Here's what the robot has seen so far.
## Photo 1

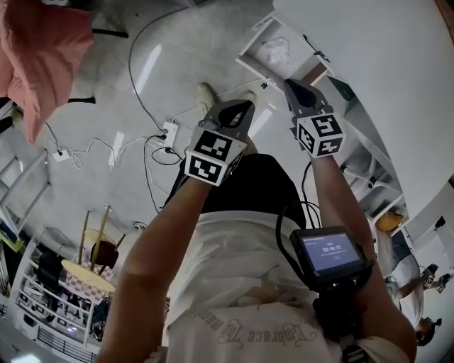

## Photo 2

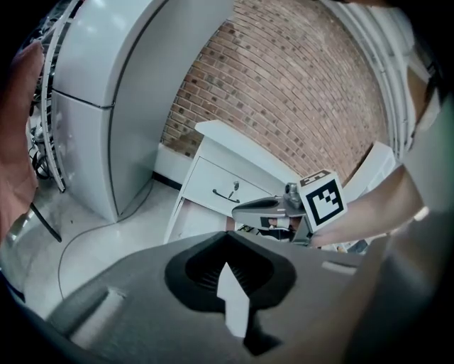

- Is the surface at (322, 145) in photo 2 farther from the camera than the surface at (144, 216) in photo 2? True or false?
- True
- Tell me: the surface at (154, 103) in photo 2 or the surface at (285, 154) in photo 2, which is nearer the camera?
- The surface at (154, 103) in photo 2
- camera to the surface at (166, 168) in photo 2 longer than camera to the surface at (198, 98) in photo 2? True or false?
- True
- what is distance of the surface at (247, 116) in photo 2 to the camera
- 71.4 centimetres
